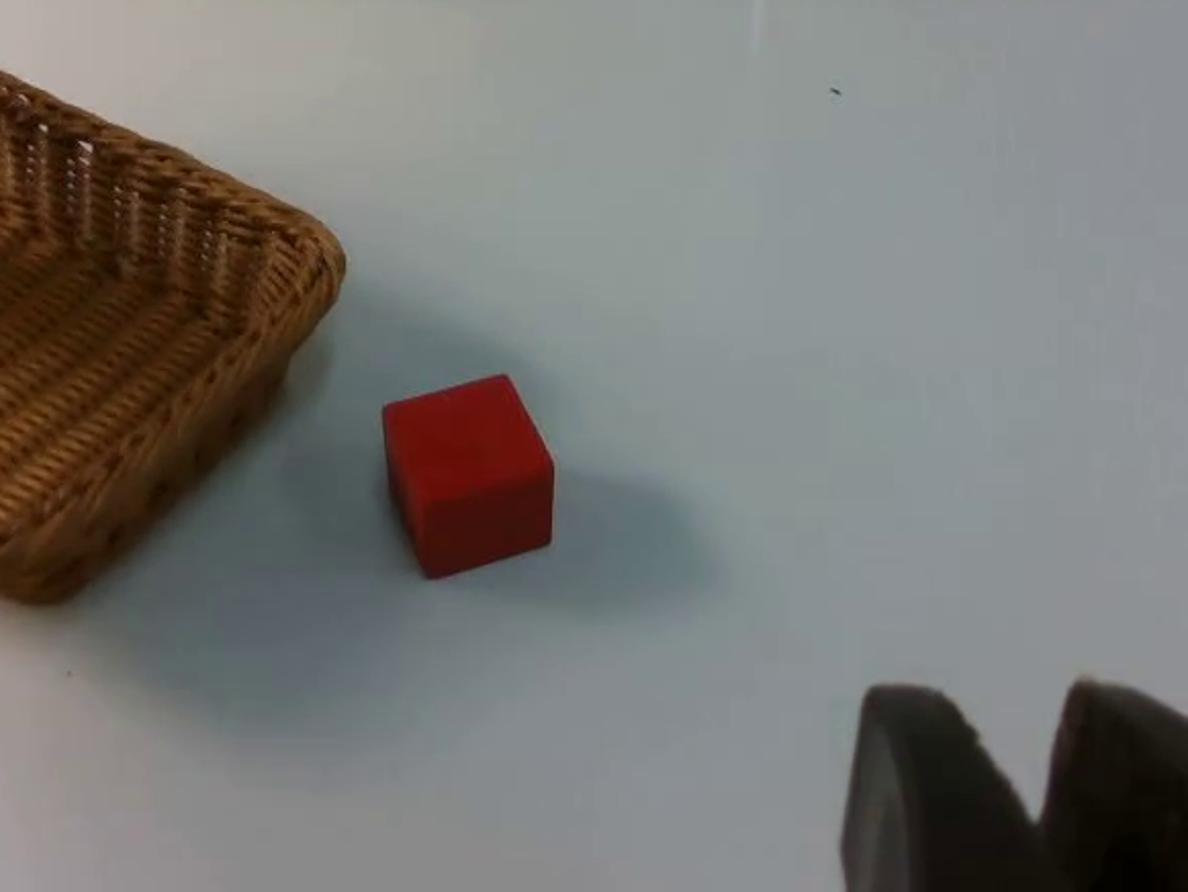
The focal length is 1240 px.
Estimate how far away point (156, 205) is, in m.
0.53
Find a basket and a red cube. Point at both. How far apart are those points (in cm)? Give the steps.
Basket: at (99, 303), depth ≈ 54.8 cm
Red cube: at (467, 453), depth ≈ 43.7 cm
Offset across the image ≈ 17.8 cm
Depth offset = 54.8 - 43.7 = 11.1 cm
Straight-line distance = √(offset across the image² + depth offset²) = √(17.8² + 11.1²) = 21.0 cm
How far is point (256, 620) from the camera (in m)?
0.45
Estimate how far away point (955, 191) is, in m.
0.62
